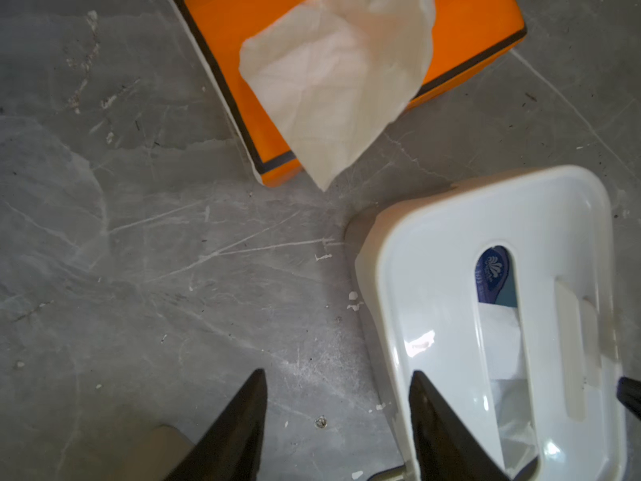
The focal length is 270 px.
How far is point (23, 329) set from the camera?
7.64 inches

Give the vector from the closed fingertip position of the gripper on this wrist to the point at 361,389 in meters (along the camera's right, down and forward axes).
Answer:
(0.030, 0.069, 0.130)

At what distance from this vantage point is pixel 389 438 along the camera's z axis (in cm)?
23.4

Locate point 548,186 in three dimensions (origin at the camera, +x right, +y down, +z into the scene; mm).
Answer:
(107, -23, 119)

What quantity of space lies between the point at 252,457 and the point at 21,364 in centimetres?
21.6

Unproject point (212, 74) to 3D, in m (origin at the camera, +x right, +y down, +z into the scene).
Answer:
(-0.046, -0.067, 0.116)

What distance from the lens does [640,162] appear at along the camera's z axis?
229mm

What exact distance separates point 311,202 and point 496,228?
123 millimetres

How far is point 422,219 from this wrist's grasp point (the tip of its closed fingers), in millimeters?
71

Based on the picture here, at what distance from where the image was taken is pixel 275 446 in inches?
8.81

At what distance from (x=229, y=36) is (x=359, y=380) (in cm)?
23.1

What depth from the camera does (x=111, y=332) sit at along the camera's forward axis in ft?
0.657

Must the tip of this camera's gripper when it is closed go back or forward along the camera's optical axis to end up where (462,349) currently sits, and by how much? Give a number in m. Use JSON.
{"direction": "forward", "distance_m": 0.034}

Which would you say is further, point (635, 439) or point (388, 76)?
point (635, 439)

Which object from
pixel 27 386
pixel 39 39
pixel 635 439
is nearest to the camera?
pixel 39 39

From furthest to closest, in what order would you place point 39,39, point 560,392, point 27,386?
point 27,386
point 39,39
point 560,392

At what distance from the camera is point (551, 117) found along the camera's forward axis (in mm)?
215

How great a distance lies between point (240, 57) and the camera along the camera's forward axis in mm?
108

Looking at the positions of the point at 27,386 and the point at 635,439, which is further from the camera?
the point at 635,439

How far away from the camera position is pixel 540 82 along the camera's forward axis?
0.211 meters

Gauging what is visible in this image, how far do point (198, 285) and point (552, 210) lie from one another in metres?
0.220

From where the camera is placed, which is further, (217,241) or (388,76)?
(217,241)

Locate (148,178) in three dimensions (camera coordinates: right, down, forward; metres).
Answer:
(-0.118, -0.041, 0.190)

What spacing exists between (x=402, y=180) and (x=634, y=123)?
0.225 meters

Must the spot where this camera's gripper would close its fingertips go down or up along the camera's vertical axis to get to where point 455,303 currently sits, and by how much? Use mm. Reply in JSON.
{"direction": "up", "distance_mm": 20}

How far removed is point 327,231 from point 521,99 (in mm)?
191

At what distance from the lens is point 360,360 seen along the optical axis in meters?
0.223
